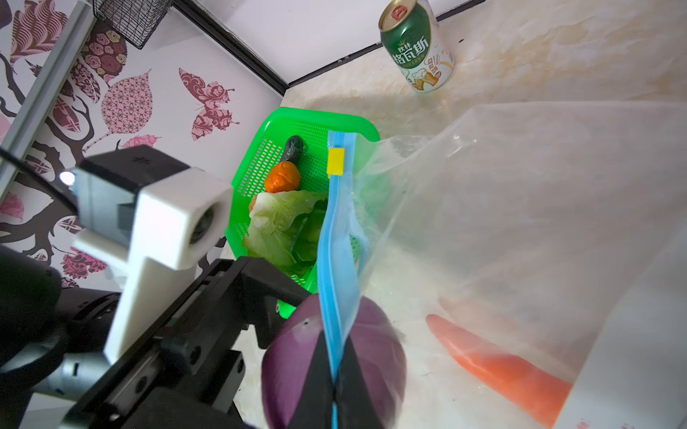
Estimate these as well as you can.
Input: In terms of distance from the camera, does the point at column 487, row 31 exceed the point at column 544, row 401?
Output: yes
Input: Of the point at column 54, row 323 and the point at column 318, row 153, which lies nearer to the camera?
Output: the point at column 54, row 323
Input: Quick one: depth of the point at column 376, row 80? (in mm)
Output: 469 mm
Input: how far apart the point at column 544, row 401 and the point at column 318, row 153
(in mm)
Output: 446 mm
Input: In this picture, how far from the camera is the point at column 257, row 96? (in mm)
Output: 784 mm
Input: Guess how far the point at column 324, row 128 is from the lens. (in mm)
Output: 387 mm
